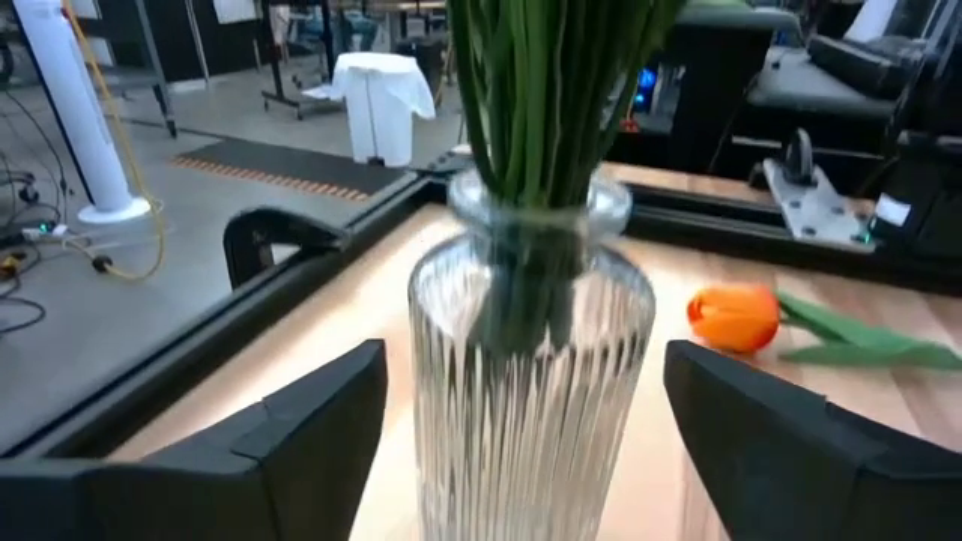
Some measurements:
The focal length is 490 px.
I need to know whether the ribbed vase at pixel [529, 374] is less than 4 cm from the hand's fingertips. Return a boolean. true
